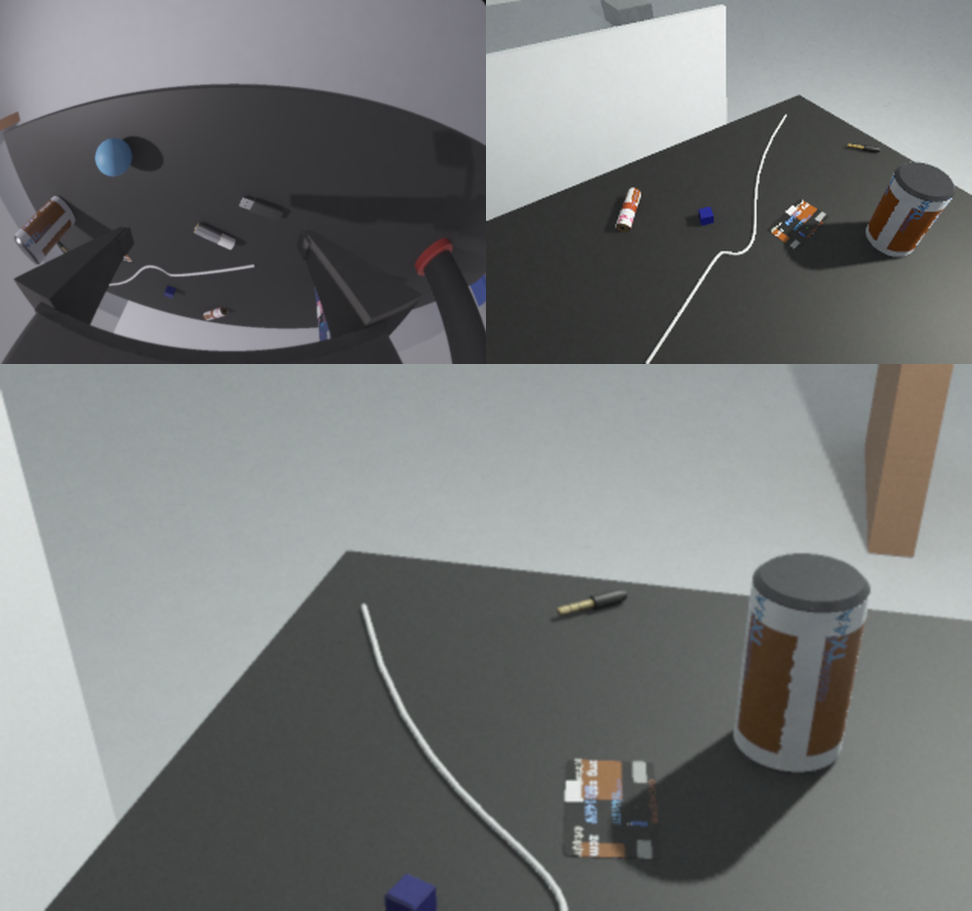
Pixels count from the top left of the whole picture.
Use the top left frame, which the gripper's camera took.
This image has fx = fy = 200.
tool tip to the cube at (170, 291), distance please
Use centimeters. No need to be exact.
~31 cm
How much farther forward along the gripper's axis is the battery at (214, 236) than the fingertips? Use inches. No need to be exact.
~4 in
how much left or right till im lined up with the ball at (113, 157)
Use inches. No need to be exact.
left by 4 in
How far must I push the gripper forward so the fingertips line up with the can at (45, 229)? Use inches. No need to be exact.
~3 in
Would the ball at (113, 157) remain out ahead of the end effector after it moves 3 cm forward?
yes
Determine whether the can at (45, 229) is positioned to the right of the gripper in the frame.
no
